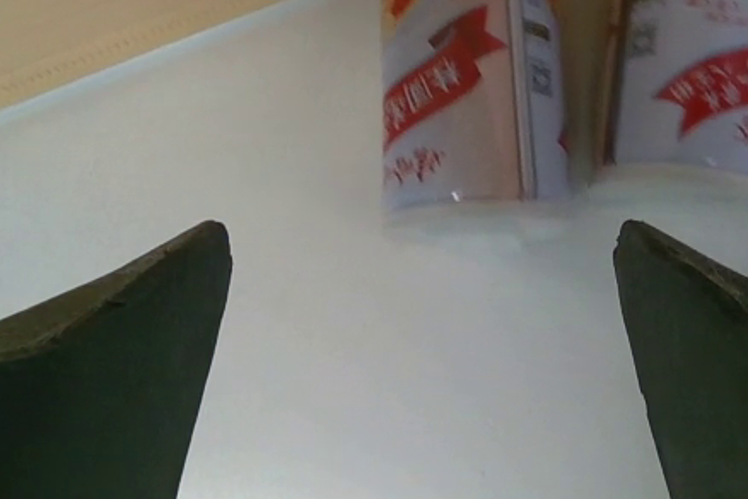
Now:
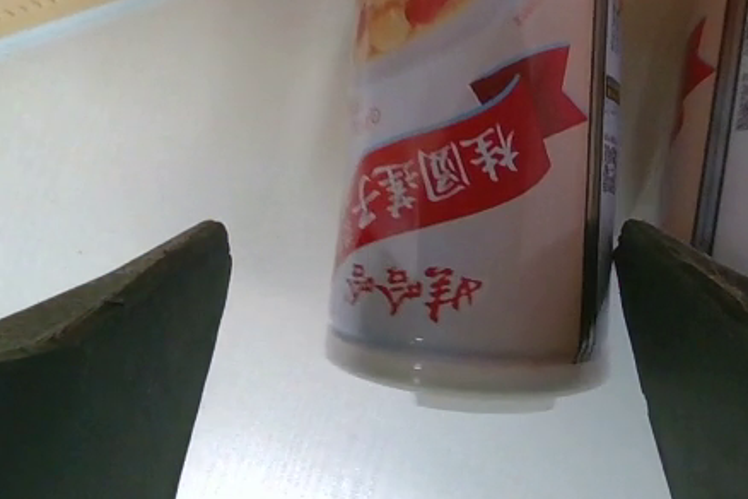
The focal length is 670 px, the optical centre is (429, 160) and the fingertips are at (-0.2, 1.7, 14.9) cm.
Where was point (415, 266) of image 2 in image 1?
[408, 153]
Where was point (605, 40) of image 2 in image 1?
out of view
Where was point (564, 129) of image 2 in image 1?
[488, 52]
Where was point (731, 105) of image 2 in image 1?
[625, 44]
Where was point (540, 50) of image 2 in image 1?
[466, 10]
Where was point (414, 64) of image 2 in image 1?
[398, 39]
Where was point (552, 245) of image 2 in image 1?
[490, 125]
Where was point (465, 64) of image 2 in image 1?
[423, 30]
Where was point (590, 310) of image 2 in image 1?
[527, 166]
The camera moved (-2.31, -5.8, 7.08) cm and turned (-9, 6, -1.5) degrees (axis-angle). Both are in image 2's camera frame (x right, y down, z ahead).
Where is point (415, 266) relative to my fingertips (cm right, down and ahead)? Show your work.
In image 1: (408, 153)
Lens distortion: small
Corrected for the turn = (408, 153) rotated by (9, -6, 1.5) degrees = (338, 45)
Disparity in y = 45 − 266 = -221 px
Pixels from centre = 45 − 160 = -115 px
Depth = (focal length × move down − pixels from centre × move ahead) / disparity = (670 × (-5.8) − (-115) × 7.08) / (-221) = (-3886 − (-814.2)) / (-221) = -3071.8 / (-221) = 13.9 cm
Right of the camera = (x − centre x) × depth / focal length = (415 − 429) × 13.9 / 670 = -0.3 cm
Down from the camera = (y − centre y) × depth / focal length = (266 − 160) × 13.9 / 670 = 2.2 cm
Offset = (right, down, depth) − fingertips = (-0.3, 2.2, 13.9) − (-0.2, 1.7, 14.9) = (-0.1, 0.5, -1.0) cm
Between the fingers? yes
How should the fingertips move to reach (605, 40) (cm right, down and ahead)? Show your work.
In image 1: out of view, so can't triangulate
Depth by eye ≈ 13.9 cm
Right of the camera = (x − centre x) × depth / focal length = (605 − 429) × 13.9 / 670 = 3.7 cm
Down from the camera = (y − centre y) × depth / focal length = (40 − 160) × 13.9 / 670 = -2.5 cm
Offset = (right, down, depth) − fingertips = (3.7, -2.5, 13.9) − (-0.2, 1.7, 14.9) = (3.9, -4.2, -1.0) cm
Between the fingers? no
